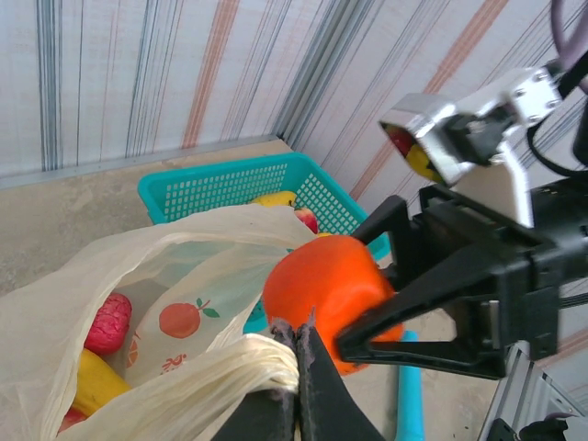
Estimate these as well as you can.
The orange at (317, 280) to the spot at (524, 424), how far (inches)? Reply in plain English.
26.2 in

Given the spot at (175, 294) and the orange at (317, 280), return the one closer to the camera. Reply in plain English.
The orange at (317, 280) is the nearer one.

At what distance from the camera does the spot at (461, 117) appear (inches)? Reply in plain English.
I'd say 6.1 in.

is the spot at (473, 73) further away than 64 in from cam
Write 1 for yes and 0 for no.
0

